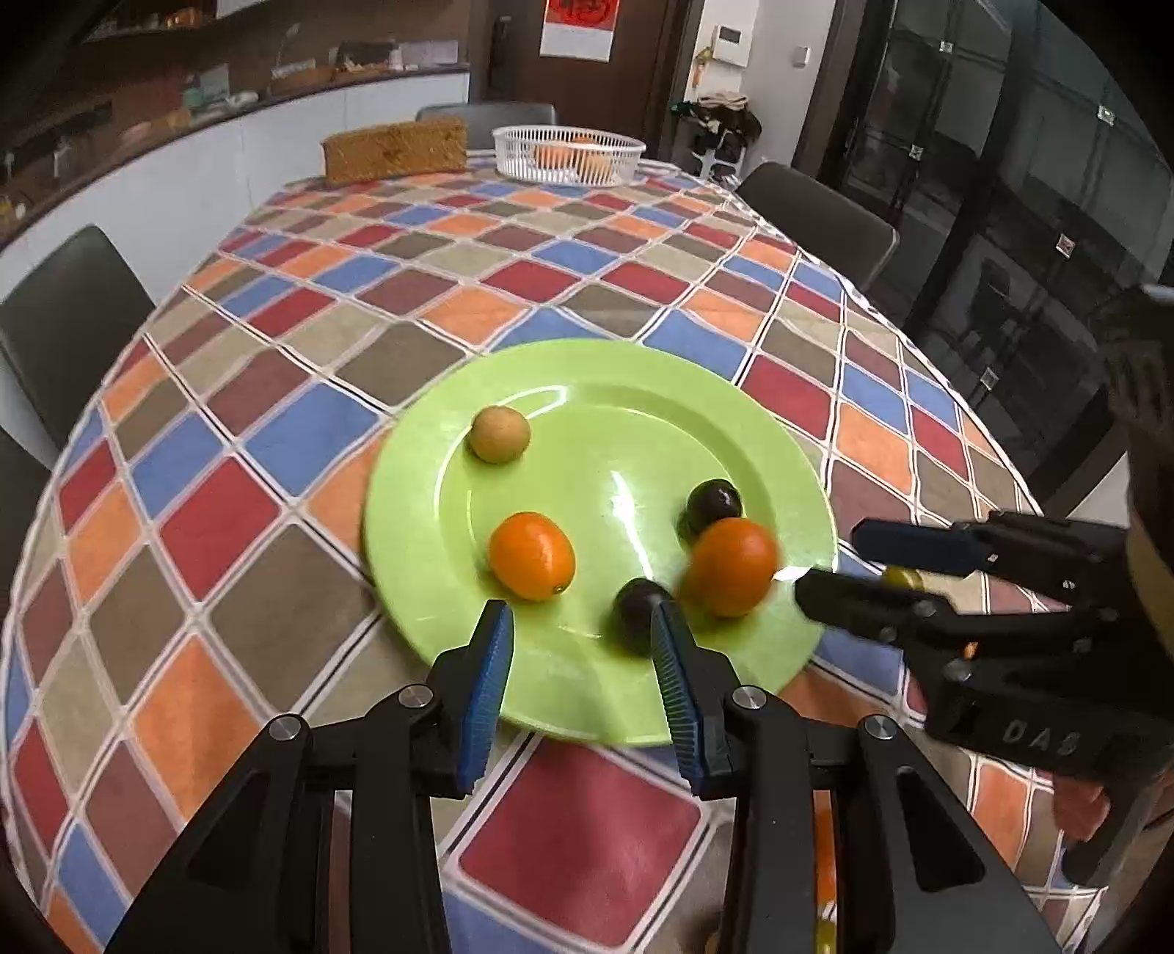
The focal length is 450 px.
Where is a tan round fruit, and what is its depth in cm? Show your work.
Pixel: (500, 435)
Edges: (471, 425), (528, 447)
Size in the image = √((528 - 471)² + (447 - 425)²) = 61 px
True size ≈ 2.9 cm
Depth = focal length · true size / size in the image = 450 · 2.9 / 61 = 21.4 cm
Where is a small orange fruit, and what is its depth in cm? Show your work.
Pixel: (531, 556)
Edges: (498, 525), (563, 590)
Size in the image = √((563 - 498)² + (590 - 525)²) = 92 px
True size ≈ 3.4 cm
Depth = focal length · true size / size in the image = 450 · 3.4 / 92 = 16.6 cm
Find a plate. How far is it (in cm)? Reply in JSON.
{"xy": [587, 697], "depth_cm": 14.6}
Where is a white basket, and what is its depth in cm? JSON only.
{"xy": [569, 151], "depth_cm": 53.9}
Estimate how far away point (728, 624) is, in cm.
17.5
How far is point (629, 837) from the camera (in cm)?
12.9
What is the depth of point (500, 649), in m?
0.106
